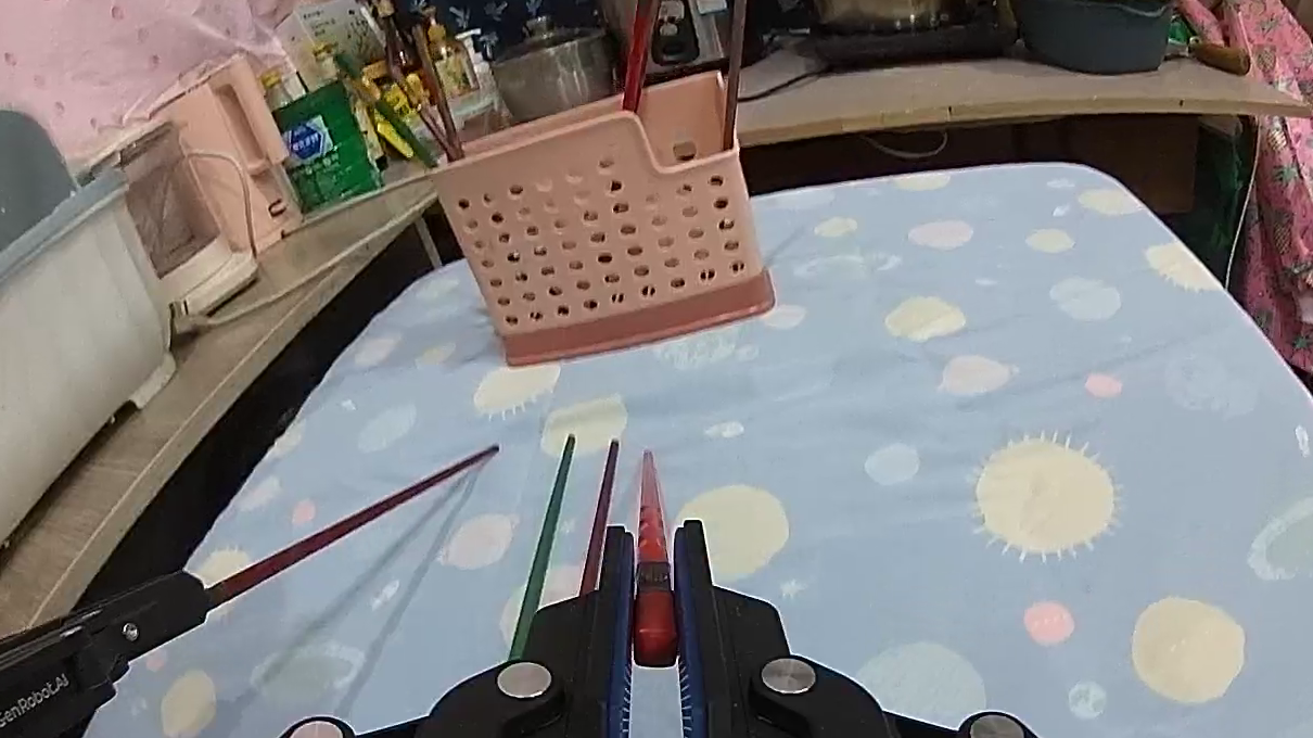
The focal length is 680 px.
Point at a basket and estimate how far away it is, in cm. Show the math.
Location: (604, 228)
Edge pixels: (467, 261), (746, 189)
Size in pixels = √((746 - 467)² + (261 - 189)²) = 288 px
Physical size ≈ 18.1 cm
Depth = focal length · physical size / size in pixels = 680 · 18.1 / 288 = 42.7 cm
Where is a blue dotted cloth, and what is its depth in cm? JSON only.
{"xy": [1008, 463], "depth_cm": 26.6}
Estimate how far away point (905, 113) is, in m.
0.612
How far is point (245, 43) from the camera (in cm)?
87.9
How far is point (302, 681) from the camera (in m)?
0.273
